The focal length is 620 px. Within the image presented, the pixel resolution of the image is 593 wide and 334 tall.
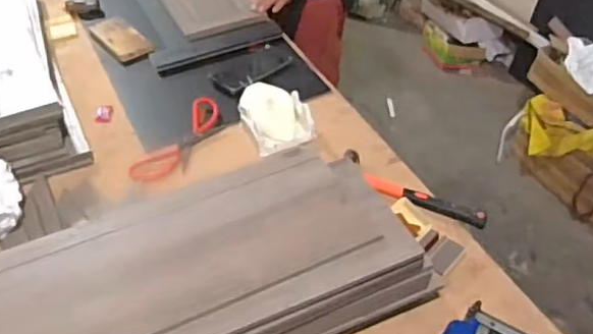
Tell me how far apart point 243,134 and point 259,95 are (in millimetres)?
84

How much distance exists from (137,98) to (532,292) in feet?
4.569

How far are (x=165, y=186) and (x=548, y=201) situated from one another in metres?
1.452

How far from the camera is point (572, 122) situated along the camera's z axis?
196.0 cm

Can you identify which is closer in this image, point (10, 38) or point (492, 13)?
point (10, 38)

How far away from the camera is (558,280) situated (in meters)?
1.906

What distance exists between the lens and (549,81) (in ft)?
6.775

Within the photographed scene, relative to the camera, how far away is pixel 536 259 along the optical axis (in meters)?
1.972

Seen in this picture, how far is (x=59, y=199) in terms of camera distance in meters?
1.017

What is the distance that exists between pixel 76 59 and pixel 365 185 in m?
0.777

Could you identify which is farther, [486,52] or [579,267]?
[486,52]

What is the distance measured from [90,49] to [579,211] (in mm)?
1555

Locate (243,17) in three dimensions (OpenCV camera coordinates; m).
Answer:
(-0.119, -0.333, 1.398)

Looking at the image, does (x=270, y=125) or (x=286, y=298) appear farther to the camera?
(x=270, y=125)

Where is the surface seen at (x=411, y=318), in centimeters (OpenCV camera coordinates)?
(15.8, 20.8, 84.3)

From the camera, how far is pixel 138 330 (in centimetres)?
66.9

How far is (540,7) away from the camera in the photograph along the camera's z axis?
2558 millimetres

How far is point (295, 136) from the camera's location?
1122 mm

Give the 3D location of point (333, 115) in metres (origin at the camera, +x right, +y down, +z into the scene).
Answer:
(0.070, -0.096, 1.164)

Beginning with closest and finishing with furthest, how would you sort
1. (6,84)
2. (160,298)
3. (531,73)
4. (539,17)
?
(160,298)
(6,84)
(531,73)
(539,17)

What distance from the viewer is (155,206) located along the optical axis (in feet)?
2.708

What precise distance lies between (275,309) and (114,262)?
0.184 metres

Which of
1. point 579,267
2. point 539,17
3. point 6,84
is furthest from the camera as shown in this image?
point 539,17
